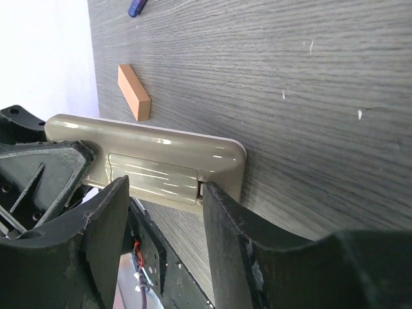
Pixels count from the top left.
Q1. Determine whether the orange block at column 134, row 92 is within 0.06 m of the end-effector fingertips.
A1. nope

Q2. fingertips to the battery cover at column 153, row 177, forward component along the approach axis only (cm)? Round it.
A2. 1 cm

